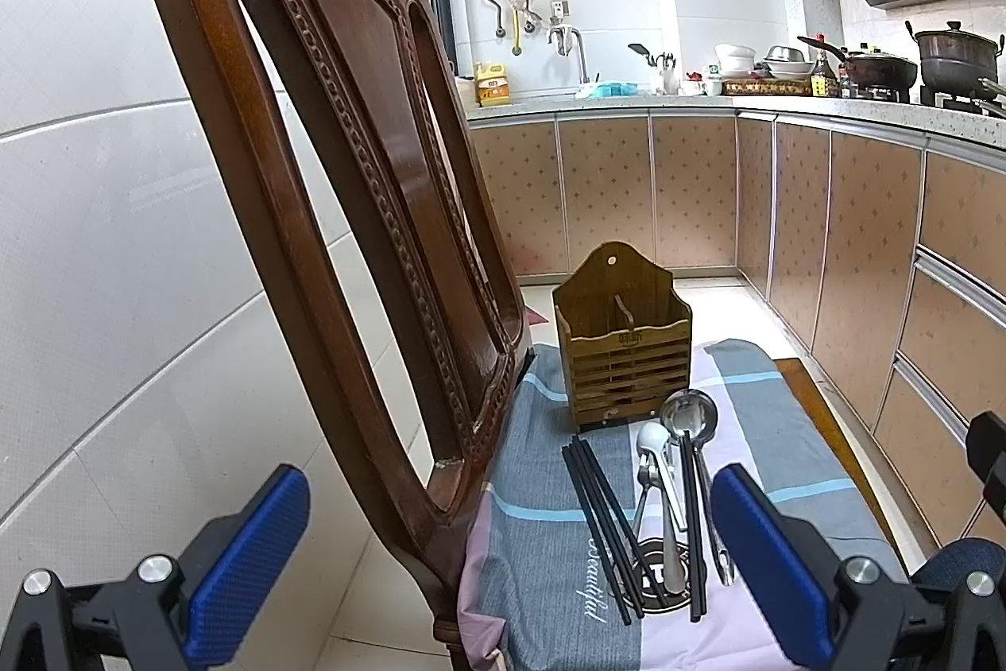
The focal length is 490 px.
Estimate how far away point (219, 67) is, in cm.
18.5
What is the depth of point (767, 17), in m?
1.614
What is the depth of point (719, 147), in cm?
176.0
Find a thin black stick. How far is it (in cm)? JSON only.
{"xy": [568, 455], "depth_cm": 51.8}
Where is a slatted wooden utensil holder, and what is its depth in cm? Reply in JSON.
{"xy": [625, 334], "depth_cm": 49.8}
